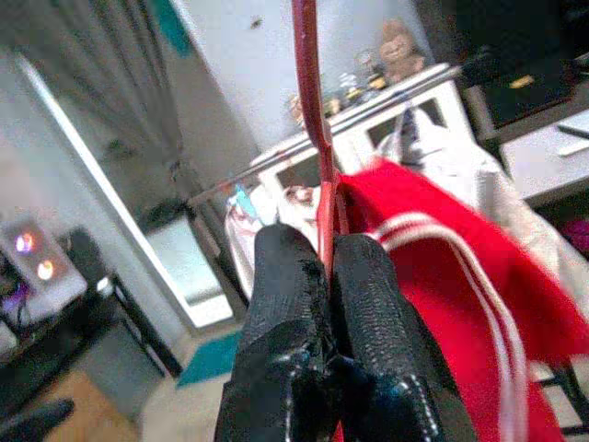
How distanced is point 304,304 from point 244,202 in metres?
0.875

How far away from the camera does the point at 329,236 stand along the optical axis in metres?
0.089

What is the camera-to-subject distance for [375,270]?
73mm

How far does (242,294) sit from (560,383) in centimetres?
83.0

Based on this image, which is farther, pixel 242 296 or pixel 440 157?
pixel 242 296

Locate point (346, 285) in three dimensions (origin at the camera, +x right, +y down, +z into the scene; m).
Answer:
(0.010, 0.013, 0.072)

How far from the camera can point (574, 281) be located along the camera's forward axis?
2.154ft

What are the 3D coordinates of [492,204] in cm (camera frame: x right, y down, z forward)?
(36.7, -2.2, 67.8)

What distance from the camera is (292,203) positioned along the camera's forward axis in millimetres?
894

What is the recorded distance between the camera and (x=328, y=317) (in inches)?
2.46

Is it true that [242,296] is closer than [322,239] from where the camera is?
No

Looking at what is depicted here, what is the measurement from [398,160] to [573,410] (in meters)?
0.728

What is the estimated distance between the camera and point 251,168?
88.2 cm

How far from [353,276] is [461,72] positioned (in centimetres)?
76.1

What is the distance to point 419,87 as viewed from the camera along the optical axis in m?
0.739

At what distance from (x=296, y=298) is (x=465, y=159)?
687 millimetres

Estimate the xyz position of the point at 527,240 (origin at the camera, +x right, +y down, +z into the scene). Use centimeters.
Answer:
(42.4, 4.3, 66.5)

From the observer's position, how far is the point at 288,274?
0.229ft

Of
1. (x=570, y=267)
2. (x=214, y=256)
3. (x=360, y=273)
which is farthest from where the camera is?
(x=214, y=256)

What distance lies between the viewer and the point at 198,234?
944 millimetres

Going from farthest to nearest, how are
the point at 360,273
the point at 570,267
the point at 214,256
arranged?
the point at 214,256 > the point at 570,267 > the point at 360,273

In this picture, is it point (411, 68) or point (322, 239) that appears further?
point (411, 68)

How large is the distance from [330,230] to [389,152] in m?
0.774
